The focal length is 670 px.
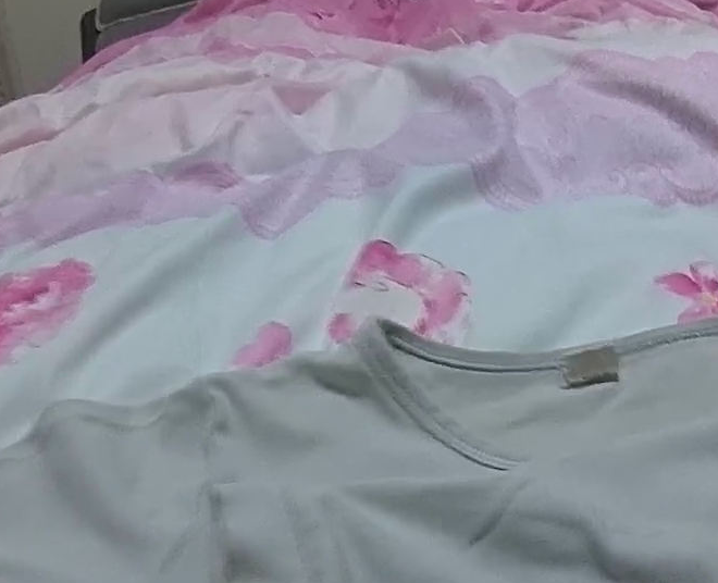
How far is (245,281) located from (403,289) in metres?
0.08

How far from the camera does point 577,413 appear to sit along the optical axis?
0.734 feet

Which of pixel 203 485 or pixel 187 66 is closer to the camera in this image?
pixel 203 485

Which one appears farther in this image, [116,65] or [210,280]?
[116,65]

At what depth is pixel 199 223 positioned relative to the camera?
0.34 m

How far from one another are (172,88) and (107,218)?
24.5 centimetres

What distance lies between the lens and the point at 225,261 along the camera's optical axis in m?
0.33

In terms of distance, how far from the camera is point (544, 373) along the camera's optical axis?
0.24m

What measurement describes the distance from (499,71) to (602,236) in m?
0.17

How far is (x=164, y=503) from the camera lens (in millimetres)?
209

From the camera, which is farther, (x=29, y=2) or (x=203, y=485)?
(x=29, y=2)

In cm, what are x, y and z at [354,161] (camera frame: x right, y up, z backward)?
(-0.2, 7.5, -38.1)

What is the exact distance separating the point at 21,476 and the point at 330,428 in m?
0.12

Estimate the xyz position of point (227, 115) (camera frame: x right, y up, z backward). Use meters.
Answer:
(-0.097, 0.139, -0.501)

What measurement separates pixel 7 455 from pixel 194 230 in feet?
0.49

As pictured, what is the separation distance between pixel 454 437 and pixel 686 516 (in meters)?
0.08

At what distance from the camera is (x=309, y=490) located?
0.21 metres

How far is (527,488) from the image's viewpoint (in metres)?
0.20

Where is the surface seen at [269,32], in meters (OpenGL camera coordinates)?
(-0.122, 0.389, -0.932)

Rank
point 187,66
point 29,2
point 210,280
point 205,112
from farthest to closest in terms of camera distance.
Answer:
point 29,2 → point 187,66 → point 205,112 → point 210,280

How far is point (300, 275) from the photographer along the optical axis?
31.6 centimetres

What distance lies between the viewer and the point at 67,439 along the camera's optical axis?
0.24 meters

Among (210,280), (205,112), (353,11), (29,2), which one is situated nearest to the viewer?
(210,280)
